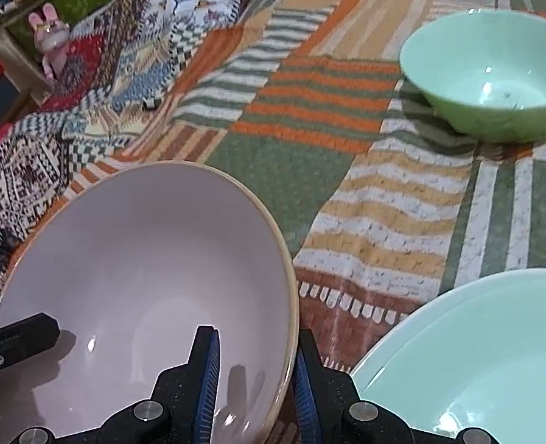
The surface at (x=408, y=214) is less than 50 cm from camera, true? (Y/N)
Y.
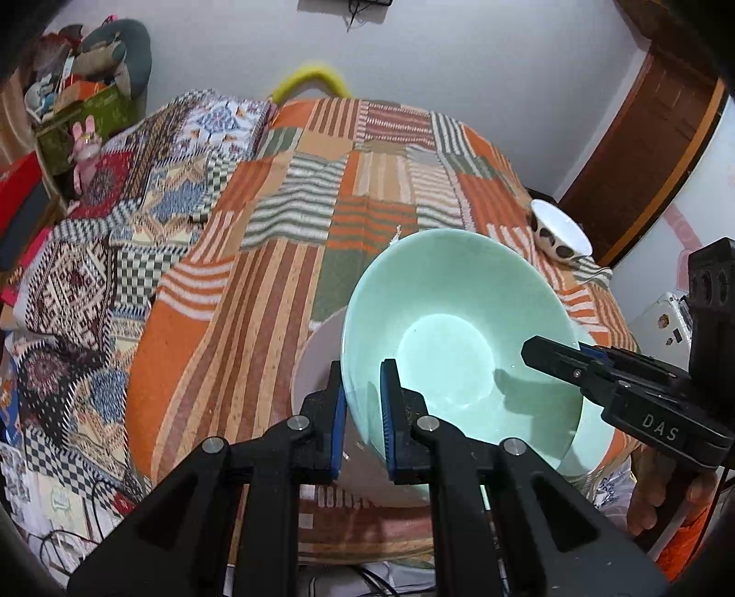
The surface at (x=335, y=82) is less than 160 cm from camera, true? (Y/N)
Y.
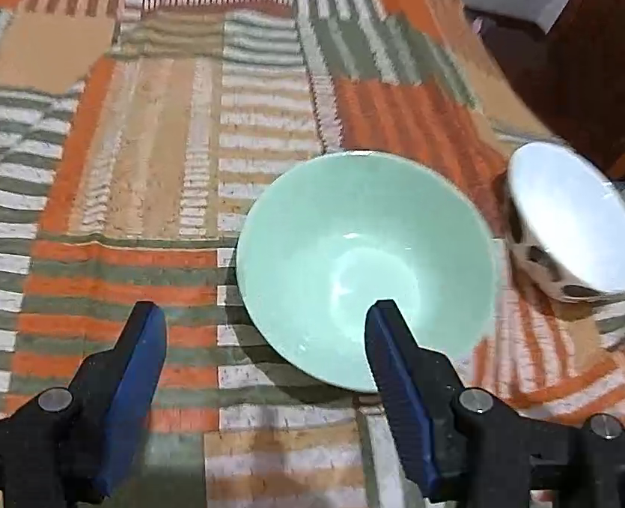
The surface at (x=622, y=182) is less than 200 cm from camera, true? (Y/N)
Y.
